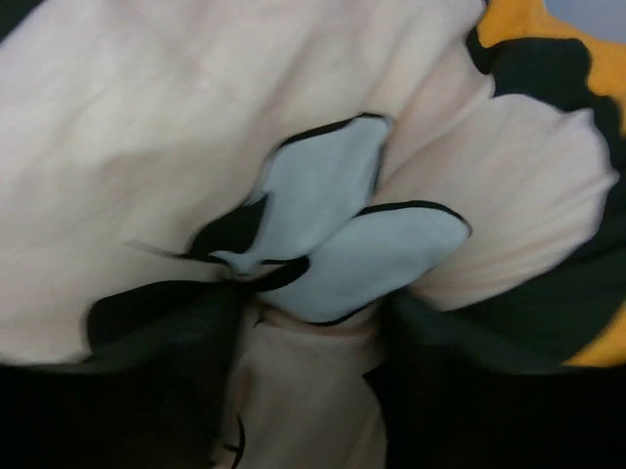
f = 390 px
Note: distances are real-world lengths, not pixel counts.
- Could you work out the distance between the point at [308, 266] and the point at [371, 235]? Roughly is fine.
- 2 centimetres
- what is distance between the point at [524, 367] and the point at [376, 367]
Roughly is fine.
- 6 centimetres
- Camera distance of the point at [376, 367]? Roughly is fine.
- 12 centimetres
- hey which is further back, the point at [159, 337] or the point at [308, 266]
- the point at [308, 266]
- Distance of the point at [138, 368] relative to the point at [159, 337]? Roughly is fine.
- 2 centimetres
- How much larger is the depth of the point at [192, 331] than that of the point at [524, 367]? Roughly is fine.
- 3 centimetres
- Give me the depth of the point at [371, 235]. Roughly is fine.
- 11 centimetres
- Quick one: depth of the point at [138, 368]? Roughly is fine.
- 6 centimetres
